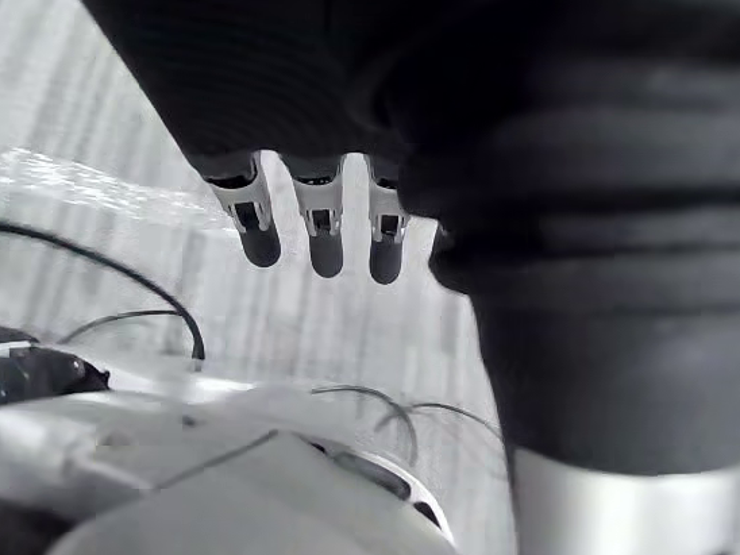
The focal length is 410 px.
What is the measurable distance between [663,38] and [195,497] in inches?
5.96

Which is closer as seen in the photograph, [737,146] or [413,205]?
[737,146]

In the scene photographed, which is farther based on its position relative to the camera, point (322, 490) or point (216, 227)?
point (216, 227)

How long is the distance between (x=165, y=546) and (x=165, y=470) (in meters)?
0.052

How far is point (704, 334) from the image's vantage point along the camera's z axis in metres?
0.052

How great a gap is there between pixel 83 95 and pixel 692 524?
712mm

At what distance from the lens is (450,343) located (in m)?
0.695

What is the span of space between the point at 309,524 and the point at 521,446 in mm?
89

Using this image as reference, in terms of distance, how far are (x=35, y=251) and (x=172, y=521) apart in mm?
525

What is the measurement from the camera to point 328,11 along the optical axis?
0.169 feet

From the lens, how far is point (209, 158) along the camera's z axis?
0.288 feet

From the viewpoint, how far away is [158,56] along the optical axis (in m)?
0.060

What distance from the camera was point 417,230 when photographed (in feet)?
2.377

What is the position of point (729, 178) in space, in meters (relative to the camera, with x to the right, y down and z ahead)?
(0.040, -0.011, 0.046)

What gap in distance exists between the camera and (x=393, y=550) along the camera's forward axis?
0.159 m

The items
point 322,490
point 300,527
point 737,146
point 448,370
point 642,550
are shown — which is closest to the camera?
point 737,146

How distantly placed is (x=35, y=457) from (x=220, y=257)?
0.437 meters

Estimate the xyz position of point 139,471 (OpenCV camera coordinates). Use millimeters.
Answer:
(-87, 74, 150)

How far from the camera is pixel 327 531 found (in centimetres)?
13.2

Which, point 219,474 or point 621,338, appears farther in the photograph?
point 219,474

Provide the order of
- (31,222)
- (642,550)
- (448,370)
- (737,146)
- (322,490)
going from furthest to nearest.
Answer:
(448,370)
(31,222)
(322,490)
(642,550)
(737,146)

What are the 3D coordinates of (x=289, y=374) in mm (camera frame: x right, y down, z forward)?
(-114, 140, 576)

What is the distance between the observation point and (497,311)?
67 millimetres
